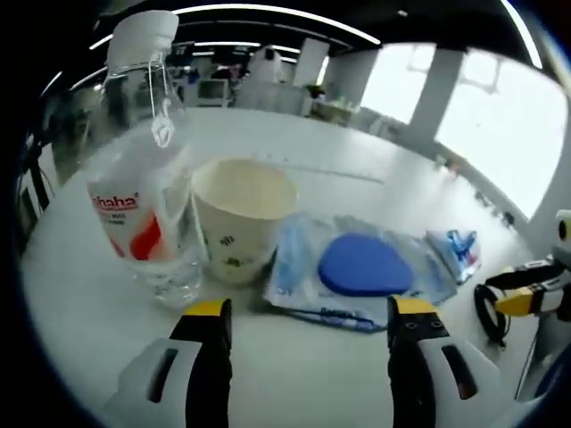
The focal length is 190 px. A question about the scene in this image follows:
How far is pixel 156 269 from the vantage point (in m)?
0.081

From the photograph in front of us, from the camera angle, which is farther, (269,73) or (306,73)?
(306,73)

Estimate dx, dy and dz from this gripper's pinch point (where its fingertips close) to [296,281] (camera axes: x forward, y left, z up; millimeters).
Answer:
(28, 4, -1)

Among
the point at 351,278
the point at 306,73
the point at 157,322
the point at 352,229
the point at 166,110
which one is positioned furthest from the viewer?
the point at 306,73

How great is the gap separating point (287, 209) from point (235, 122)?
543 millimetres

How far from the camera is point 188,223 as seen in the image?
0.298 ft

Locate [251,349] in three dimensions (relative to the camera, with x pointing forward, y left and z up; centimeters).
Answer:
(10.8, 3.8, -9.2)

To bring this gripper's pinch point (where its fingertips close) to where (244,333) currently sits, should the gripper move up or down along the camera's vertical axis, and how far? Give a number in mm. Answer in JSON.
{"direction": "down", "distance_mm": 33}

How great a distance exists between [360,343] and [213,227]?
0.467 ft

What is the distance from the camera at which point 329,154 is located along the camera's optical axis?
1.497ft

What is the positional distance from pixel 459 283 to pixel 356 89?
4.801 meters

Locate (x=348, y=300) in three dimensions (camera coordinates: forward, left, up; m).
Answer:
(0.152, -0.039, -0.070)

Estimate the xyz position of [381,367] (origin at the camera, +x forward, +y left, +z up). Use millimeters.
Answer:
(112, -64, -122)

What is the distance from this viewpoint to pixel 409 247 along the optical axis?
0.712 feet

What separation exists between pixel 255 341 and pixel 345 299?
83mm

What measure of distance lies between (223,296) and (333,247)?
4.47 inches

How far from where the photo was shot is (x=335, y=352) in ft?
0.392

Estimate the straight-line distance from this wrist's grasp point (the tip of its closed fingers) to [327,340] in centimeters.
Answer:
4.9

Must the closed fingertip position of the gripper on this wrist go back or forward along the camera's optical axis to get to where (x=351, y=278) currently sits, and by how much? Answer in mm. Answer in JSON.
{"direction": "forward", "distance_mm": 41}

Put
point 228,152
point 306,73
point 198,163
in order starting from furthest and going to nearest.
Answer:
point 306,73, point 228,152, point 198,163

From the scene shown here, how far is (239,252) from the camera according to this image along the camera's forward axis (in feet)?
0.365

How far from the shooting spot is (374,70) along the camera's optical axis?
2.979 meters

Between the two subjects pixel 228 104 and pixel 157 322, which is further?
pixel 228 104

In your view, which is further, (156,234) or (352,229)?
(352,229)

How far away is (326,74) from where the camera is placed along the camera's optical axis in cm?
431.9

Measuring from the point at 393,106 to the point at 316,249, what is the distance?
3636mm

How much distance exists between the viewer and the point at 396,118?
2.697 metres
